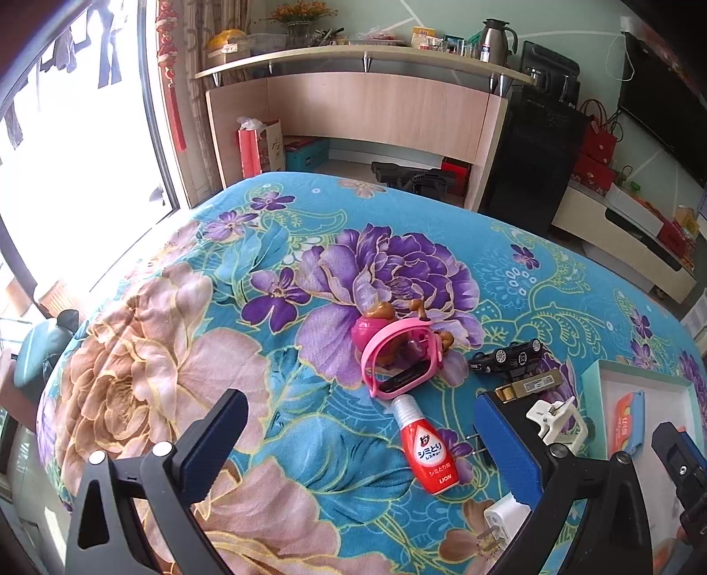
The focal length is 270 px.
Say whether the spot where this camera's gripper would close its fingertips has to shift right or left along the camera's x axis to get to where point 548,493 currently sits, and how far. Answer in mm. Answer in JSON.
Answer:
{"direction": "right", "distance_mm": 49}

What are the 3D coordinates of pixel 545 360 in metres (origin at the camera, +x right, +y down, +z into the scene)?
(0.189, 0.048, 0.223)

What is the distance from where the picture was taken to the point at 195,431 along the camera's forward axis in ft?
0.24

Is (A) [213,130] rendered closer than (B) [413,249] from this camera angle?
No

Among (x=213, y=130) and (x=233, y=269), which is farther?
(x=213, y=130)

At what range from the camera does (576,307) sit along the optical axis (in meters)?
0.26

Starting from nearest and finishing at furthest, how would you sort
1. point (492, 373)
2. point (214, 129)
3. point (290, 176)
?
point (492, 373) → point (290, 176) → point (214, 129)

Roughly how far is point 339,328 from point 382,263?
0.317 feet

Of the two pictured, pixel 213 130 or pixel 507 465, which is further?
pixel 213 130

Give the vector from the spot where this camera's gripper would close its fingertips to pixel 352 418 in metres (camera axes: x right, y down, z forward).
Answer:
(-0.004, 0.042, 0.054)

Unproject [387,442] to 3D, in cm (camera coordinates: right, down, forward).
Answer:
(2.0, 9.2, 17.5)

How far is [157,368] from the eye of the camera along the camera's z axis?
0.19m

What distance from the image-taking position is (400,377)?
0.19 m

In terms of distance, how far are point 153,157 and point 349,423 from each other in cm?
161.3

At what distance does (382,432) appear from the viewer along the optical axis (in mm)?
179

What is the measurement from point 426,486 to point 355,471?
4.8cm

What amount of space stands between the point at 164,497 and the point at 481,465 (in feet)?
0.64

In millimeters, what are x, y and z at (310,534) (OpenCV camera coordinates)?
(-31, 143, 129)

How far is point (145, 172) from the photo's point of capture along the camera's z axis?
100.9cm

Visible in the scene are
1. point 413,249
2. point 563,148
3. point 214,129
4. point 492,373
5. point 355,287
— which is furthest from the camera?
point 214,129

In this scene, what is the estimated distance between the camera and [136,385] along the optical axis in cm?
17.5

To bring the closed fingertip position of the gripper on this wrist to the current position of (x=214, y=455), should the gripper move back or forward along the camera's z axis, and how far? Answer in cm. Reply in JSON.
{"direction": "back", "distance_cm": 5.8}

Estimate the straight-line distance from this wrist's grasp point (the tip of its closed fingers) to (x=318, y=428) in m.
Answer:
0.07

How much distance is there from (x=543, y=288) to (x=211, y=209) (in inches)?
18.76

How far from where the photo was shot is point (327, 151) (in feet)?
4.89

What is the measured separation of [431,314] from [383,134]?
131.3cm

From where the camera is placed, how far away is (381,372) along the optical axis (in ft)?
0.69
